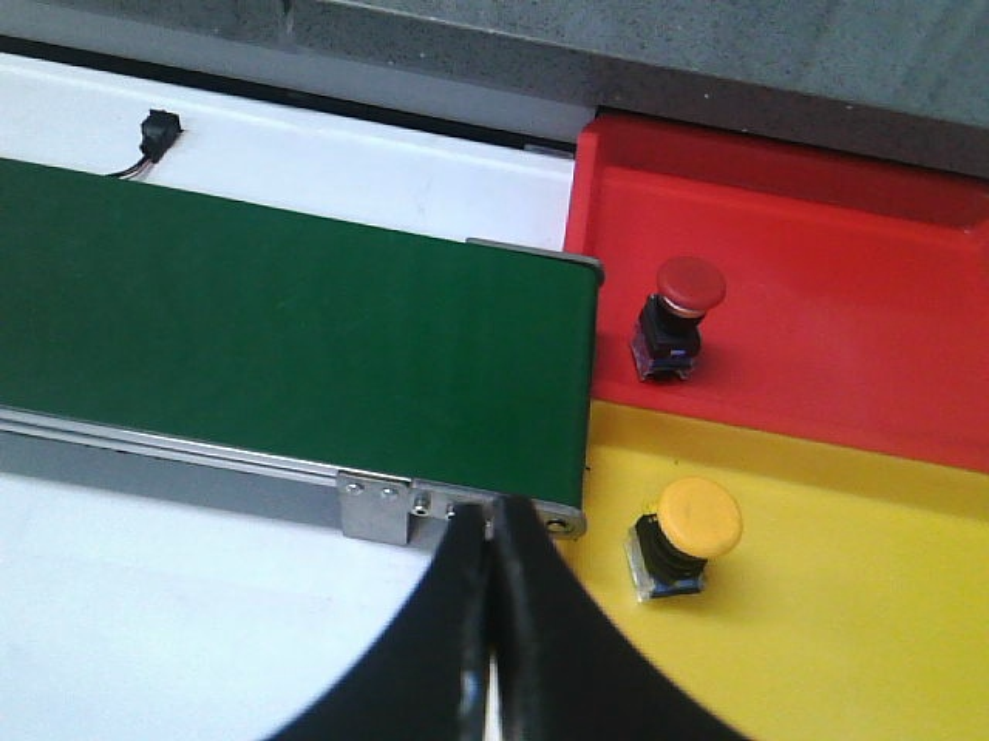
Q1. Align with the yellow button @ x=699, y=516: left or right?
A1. Right.

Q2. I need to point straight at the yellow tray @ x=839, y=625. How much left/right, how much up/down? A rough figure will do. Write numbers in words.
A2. Right: one hundred seventy-two millimetres and down: one hundred ninety-four millimetres.

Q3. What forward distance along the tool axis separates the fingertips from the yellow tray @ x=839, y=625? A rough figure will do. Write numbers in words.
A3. Two hundred seventeen millimetres.

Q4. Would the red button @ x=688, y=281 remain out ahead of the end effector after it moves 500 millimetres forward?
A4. No.

